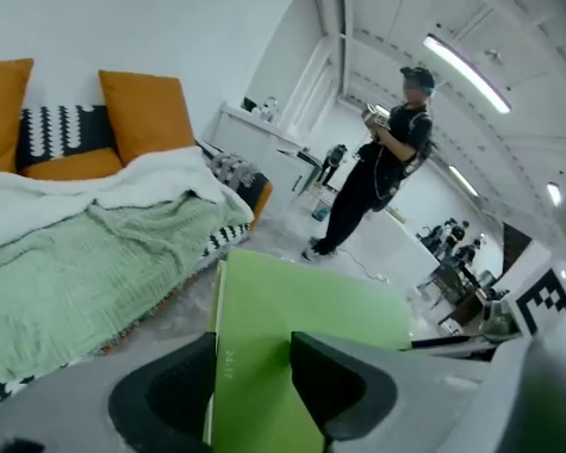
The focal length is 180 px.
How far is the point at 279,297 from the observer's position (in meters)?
0.12

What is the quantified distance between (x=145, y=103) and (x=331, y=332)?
89.0 cm

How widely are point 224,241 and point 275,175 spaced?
0.78 meters

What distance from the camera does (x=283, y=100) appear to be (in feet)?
7.91

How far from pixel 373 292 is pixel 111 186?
677mm

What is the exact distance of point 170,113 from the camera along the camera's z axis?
625 millimetres

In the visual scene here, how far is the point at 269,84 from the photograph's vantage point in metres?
1.84

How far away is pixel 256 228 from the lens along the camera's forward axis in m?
1.55

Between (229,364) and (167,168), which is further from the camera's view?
(167,168)

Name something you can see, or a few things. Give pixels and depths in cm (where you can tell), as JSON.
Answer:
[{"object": "person", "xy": [385, 165]}, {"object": "book", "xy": [284, 337], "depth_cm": 10.9}]

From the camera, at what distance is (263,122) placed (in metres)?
1.16

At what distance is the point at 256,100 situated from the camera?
5.957ft

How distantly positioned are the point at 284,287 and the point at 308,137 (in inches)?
189.04

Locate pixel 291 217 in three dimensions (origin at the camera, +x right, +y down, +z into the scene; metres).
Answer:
(0.101, -0.109, 2.172)

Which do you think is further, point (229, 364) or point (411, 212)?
point (411, 212)

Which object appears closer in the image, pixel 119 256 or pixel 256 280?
pixel 256 280

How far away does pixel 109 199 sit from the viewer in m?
0.38

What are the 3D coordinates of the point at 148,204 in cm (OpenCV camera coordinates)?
(-41.7, -7.9, 47.1)
